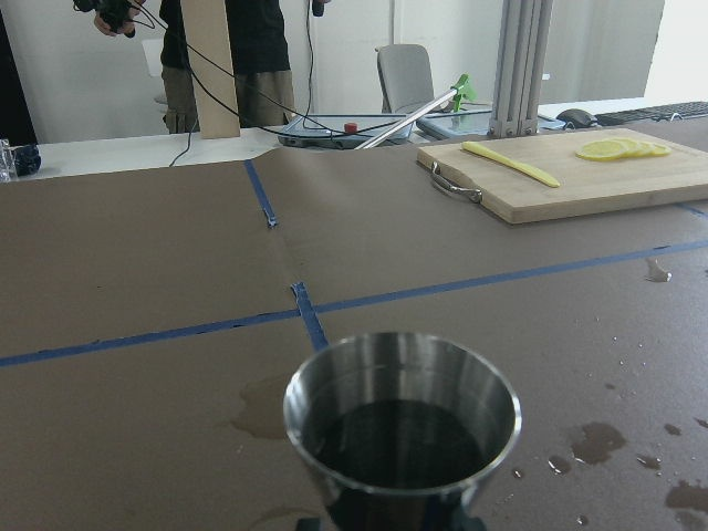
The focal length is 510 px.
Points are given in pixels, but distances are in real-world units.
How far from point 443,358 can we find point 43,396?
236 millimetres

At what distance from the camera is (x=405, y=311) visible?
0.36 m

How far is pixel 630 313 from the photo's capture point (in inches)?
13.76

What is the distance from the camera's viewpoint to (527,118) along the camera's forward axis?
752 millimetres

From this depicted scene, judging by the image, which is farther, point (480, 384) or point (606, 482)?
point (606, 482)

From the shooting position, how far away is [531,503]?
0.728 feet

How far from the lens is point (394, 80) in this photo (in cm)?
205.2

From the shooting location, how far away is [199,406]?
0.28 meters

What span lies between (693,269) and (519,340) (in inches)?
7.27

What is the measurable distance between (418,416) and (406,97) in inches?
82.83

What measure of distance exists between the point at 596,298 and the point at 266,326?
0.770 feet

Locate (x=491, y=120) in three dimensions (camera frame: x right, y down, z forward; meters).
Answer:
(0.204, -0.219, 0.762)

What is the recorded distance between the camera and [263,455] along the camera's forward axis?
24.8 cm

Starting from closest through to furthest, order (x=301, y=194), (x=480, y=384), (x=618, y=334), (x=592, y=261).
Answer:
1. (x=480, y=384)
2. (x=618, y=334)
3. (x=592, y=261)
4. (x=301, y=194)

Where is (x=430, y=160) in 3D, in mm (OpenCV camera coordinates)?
(95, -132, 635)

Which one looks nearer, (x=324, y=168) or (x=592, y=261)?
(x=592, y=261)

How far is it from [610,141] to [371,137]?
0.56 meters

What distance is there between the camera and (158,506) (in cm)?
22.5

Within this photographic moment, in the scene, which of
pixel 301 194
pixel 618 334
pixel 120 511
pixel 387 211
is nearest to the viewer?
pixel 120 511

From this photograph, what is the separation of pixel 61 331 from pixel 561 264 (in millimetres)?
373

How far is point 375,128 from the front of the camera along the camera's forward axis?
1152 mm

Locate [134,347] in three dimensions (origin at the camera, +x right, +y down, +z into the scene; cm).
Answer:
(-14.0, 5.1, 32.6)
